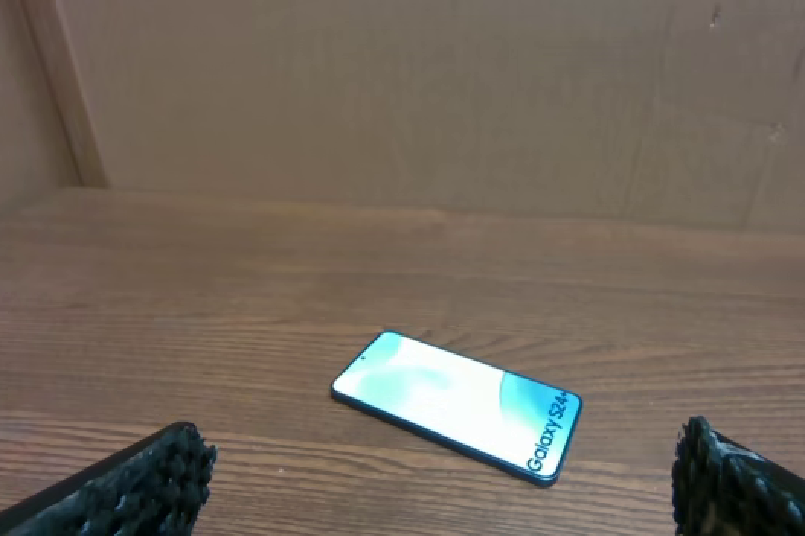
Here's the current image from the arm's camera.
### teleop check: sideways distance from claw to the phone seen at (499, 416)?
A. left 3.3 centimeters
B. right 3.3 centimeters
B

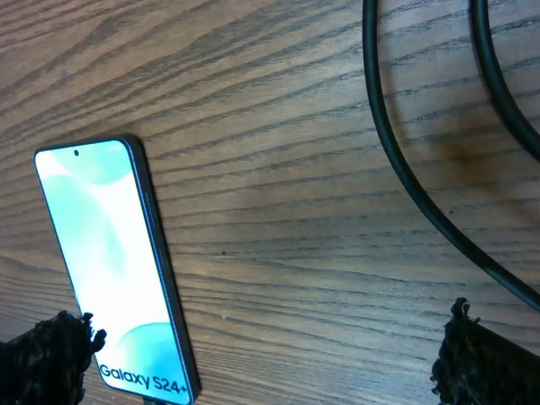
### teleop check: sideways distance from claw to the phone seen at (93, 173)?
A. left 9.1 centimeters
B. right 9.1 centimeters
A

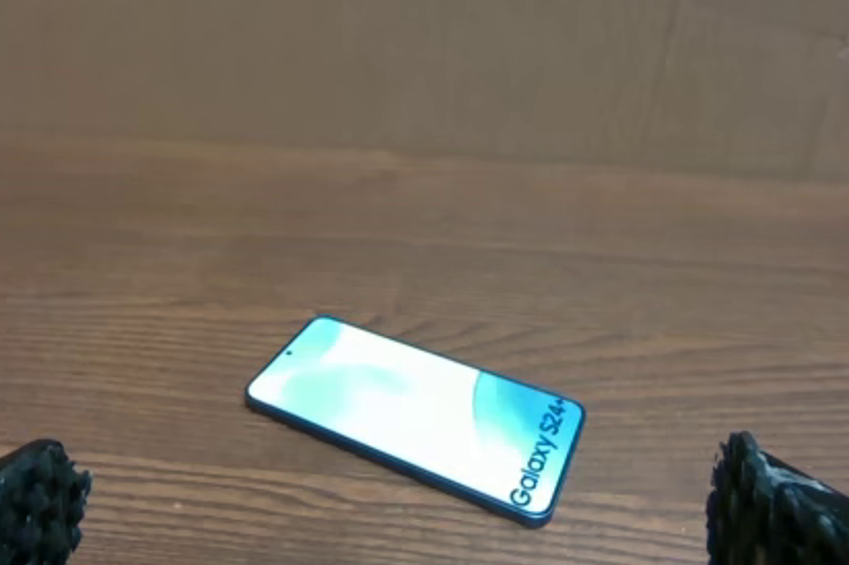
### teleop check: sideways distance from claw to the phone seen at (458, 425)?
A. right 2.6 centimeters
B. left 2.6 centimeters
A

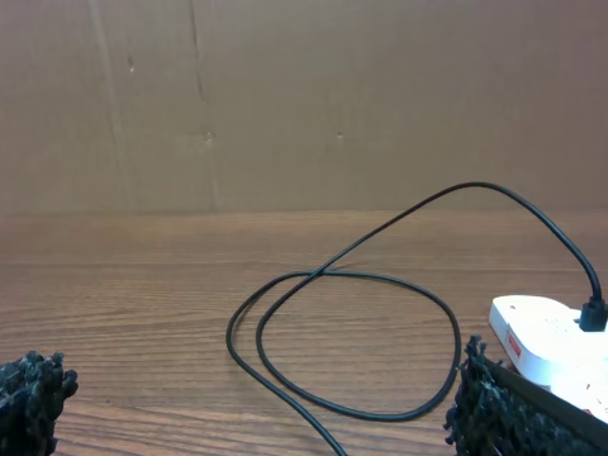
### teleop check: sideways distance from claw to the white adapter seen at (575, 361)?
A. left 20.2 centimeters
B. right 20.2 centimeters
B

